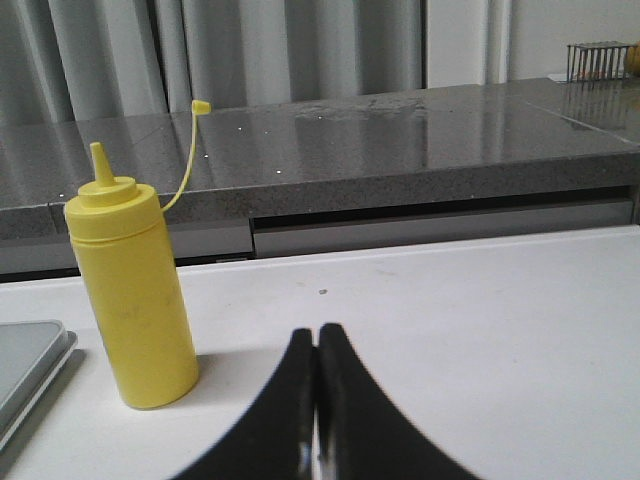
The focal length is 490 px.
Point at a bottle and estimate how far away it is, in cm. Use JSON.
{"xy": [121, 244], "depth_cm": 33.1}
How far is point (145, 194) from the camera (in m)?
0.34
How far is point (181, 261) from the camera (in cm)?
62.4
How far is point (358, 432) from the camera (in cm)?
7.2
